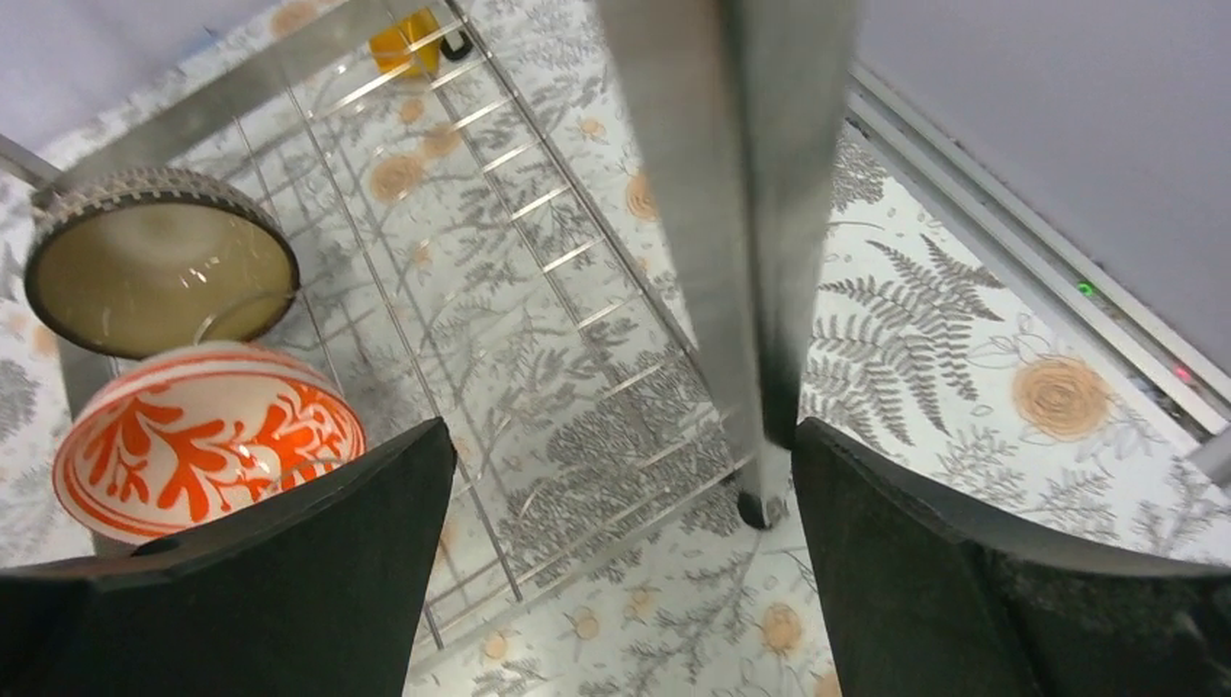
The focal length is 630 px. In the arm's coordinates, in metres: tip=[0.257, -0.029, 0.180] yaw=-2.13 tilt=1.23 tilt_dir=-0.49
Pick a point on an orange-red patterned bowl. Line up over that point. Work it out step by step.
Orange-red patterned bowl: pixel (224, 421)
Going straight down, the gripper lands at: (693, 513)
Offset right in the image ≈ -0.200 m
Offset up in the image ≈ 0.034 m
Image right, in the arm's axes = (cos(yaw), sin(yaw)) = (cos(-2.13), sin(-2.13)) = (-0.531, -0.848)
Image up, in the arm's axes = (-sin(yaw), cos(yaw)) = (0.848, -0.531)
Move = offset right × image right + offset up × image up = -0.200 × (-0.531, -0.848) + 0.034 × (0.848, -0.531) = (0.135, 0.152) m
Target = tip + move = (0.257, -0.029) + (0.135, 0.152) = (0.392, 0.123) m
Distance to move = √(0.135² + 0.152²) = 0.203 m
Lined up to begin with (within 0.02 m)? 0.203 ≥ 0.02, so no
